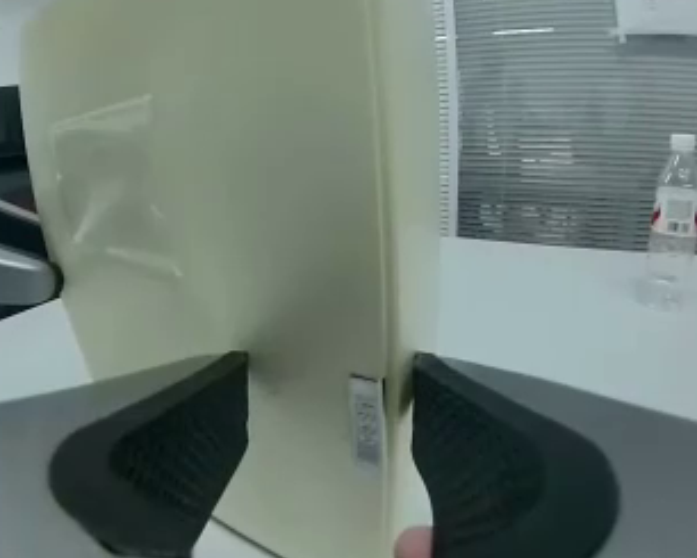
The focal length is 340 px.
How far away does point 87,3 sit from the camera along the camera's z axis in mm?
74

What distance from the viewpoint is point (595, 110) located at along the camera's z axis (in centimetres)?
81.6

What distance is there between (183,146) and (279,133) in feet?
0.104

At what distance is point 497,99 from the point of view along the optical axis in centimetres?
93.0

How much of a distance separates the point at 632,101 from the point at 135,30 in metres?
1.199

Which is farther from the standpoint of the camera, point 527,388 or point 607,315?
point 607,315

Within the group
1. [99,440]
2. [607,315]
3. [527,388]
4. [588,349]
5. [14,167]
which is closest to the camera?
[99,440]

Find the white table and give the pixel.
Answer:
[673,370]

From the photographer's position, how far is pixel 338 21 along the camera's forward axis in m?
0.053

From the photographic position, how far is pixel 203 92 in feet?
0.234

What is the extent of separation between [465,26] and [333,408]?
118.0 cm

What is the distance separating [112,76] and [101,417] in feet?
0.315

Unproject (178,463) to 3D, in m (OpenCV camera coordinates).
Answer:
(-0.035, 0.041, 0.068)

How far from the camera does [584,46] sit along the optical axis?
0.748 meters

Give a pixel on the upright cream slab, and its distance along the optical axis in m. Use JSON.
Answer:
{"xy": [240, 144], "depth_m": 0.075}

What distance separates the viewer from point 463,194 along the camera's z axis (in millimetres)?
1112

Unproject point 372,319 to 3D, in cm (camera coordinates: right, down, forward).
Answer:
(0.6, 1.0, 8.1)

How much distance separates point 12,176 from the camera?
45.3 cm

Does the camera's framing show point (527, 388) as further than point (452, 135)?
No
